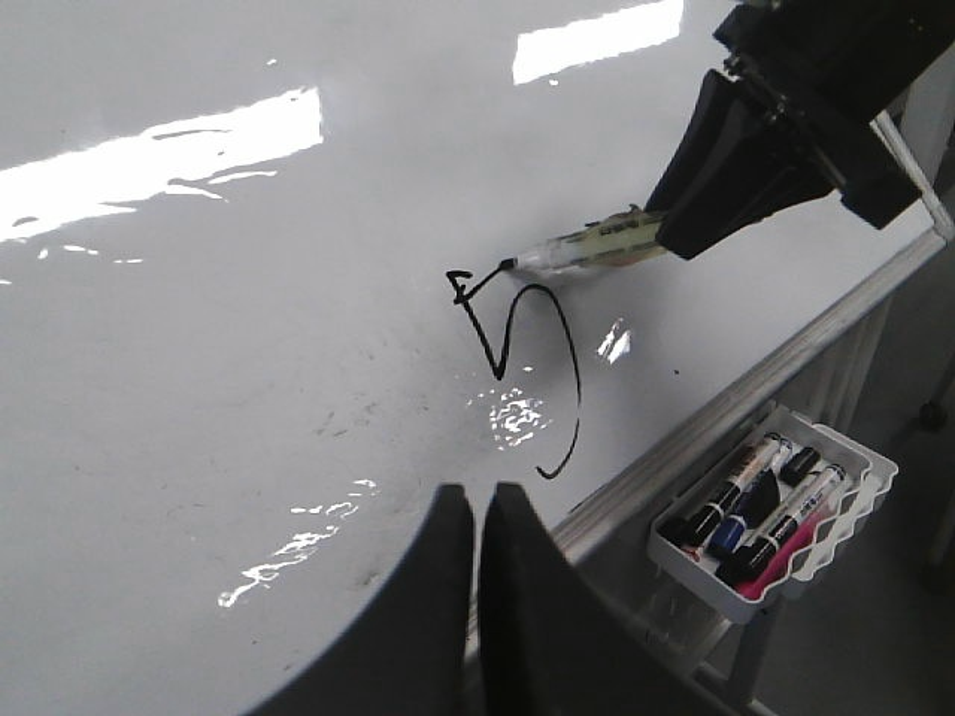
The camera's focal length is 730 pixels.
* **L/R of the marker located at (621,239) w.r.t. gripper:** right
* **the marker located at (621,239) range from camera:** 346 millimetres
